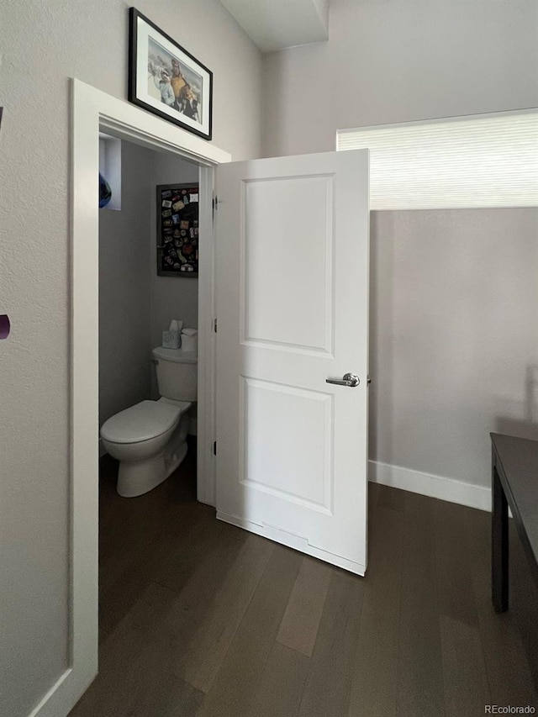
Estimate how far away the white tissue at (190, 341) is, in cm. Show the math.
Opposite edges: (189, 328), (189, 352)
Physical size: about 17.1 cm
Size in pixels = 352 - 328 = 24 px
Focal length: about 410 px
Depth = focal length * physical size / size in pixels = 410 * 17.1 / 24 = 292.1 cm
